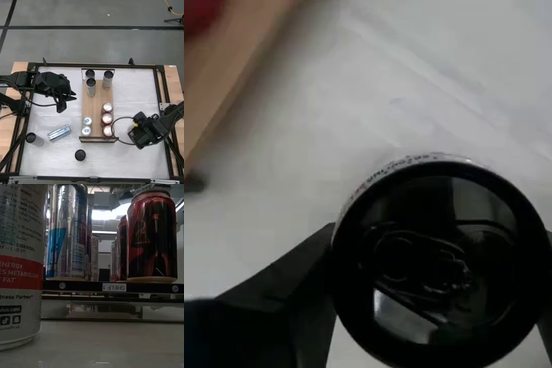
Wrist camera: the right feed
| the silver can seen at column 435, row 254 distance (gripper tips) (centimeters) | 3.0 |
